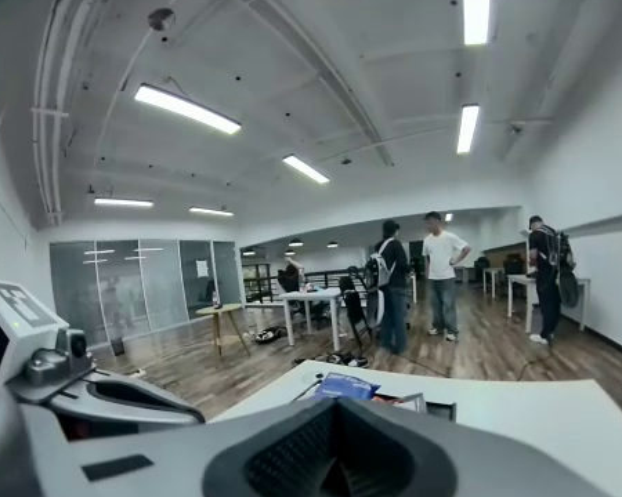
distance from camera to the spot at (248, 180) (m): 5.2
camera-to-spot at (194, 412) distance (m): 0.1
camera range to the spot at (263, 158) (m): 4.3
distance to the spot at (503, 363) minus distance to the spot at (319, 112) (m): -1.8
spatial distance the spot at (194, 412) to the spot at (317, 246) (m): 5.5
